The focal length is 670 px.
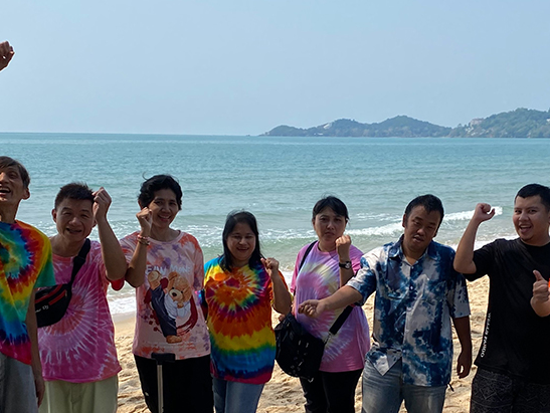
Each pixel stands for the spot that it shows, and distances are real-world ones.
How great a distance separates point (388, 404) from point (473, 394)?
1.63ft

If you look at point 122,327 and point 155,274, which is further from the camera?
point 122,327

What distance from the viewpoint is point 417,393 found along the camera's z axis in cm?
386

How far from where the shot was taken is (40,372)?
134 inches

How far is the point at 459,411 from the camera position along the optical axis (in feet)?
17.9

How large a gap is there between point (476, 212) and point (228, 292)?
5.12ft

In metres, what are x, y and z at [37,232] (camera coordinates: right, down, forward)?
(-1.17, 0.13, 3.40)

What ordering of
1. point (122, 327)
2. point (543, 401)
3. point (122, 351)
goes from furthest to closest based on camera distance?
point (122, 327), point (122, 351), point (543, 401)

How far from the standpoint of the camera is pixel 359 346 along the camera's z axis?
436 cm

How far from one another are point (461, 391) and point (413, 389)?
228 centimetres

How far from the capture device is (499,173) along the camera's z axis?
169 feet

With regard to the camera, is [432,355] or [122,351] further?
[122,351]

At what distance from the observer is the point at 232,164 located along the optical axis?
62.1 meters

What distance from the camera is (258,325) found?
4.11 metres

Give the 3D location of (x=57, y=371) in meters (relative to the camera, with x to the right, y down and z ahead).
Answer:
(-1.16, 0.89, 3.69)

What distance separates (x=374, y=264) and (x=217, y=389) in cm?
124

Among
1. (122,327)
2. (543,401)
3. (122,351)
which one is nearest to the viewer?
(543,401)

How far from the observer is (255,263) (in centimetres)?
421

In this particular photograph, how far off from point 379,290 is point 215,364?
108cm

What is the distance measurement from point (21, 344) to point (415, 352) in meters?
2.09

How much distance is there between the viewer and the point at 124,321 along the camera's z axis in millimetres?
10286

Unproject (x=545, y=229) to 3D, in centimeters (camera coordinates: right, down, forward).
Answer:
(154, 13, 374)
